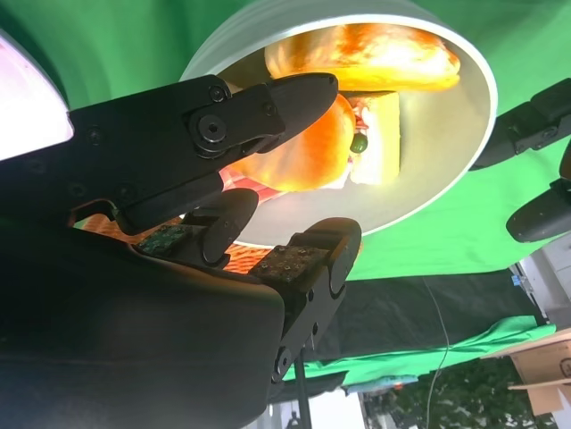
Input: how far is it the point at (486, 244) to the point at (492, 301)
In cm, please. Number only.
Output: 59.8
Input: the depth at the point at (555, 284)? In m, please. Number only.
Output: 1.889
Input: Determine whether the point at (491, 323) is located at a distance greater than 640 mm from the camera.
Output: Yes
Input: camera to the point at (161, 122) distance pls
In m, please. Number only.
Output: 0.076
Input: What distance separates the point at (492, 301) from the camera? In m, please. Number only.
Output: 1.079
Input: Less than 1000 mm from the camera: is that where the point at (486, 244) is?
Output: Yes
